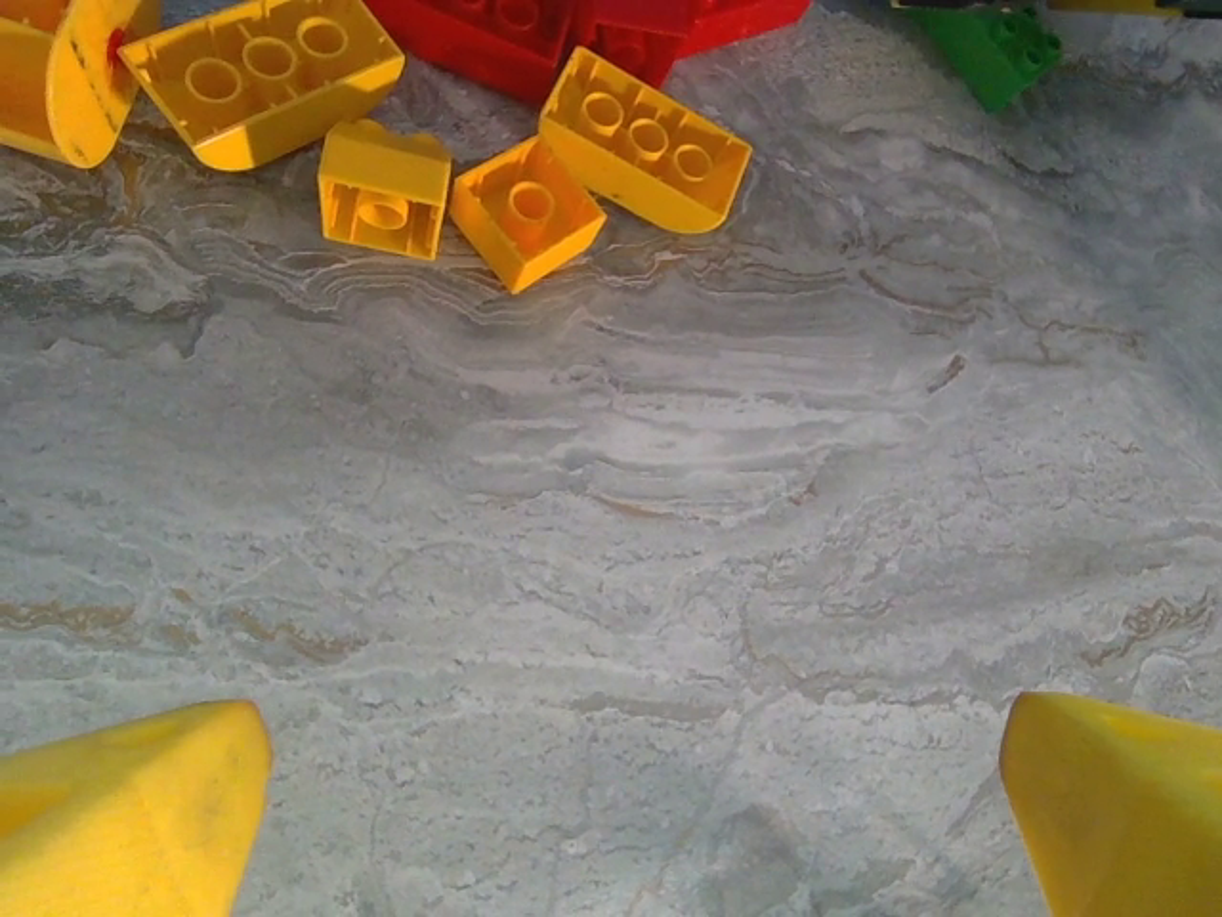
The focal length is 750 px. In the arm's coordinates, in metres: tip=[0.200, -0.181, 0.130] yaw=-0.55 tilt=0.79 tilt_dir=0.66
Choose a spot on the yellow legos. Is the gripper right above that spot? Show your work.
Yellow legos: at (646, 138)
Going straight down, the gripper lands at: (484, 708)
Error right in the image ≈ 0.039 m
Error up in the image ≈ 0.172 m
Image right, in the arm's axes = (cos(yaw), sin(yaw)) = (cos(-0.55), sin(-0.55)) = (0.853, -0.523)
Image up, in the arm's axes = (-sin(yaw), cos(yaw)) = (0.523, 0.853)
Move = error right · image right + error up · image up = 0.039 · (0.853, -0.523) + 0.172 · (0.523, 0.853) = (0.123, 0.126) m
New position = tip + move = (0.200, -0.181) + (0.123, 0.126) = (0.323, -0.055) m
Length of the move = √(0.123² + 0.126²) = 0.176 m
Lined up (within 0.02 m)? 0.176 ≥ 0.02, so no
